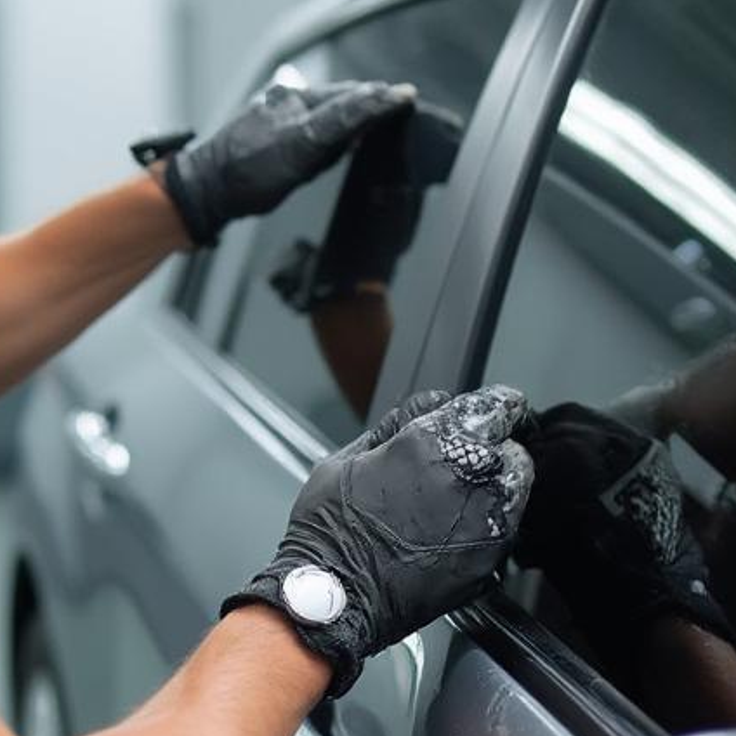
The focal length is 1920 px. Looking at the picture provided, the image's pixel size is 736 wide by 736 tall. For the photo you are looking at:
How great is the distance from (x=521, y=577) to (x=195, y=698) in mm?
348

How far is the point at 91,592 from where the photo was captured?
2.24 m

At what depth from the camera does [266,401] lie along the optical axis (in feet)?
6.63

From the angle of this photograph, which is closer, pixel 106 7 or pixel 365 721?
pixel 365 721

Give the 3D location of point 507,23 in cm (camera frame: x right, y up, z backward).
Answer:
(13, 31, -177)

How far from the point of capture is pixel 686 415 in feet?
4.30

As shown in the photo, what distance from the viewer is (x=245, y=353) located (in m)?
2.23

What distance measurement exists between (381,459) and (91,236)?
0.89 metres

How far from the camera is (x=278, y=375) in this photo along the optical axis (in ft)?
6.70

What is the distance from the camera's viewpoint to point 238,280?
7.82ft

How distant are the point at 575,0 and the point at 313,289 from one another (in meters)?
0.51

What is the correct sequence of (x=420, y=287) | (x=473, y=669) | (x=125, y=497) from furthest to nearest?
(x=125, y=497) → (x=420, y=287) → (x=473, y=669)

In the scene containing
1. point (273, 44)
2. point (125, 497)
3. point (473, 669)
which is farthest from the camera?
point (273, 44)

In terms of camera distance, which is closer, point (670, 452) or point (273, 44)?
point (670, 452)

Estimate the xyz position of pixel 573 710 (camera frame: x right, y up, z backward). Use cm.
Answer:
(12, -21, -116)

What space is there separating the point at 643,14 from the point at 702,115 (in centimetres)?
15

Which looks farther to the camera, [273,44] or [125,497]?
[273,44]

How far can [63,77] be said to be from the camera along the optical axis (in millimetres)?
6747

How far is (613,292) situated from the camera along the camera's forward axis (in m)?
1.44

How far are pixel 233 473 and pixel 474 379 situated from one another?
1.33 feet

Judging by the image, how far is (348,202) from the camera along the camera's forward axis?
2.05 m

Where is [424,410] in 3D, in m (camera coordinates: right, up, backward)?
(0.04, -0.03, -1.43)

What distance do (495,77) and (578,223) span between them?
0.25 metres
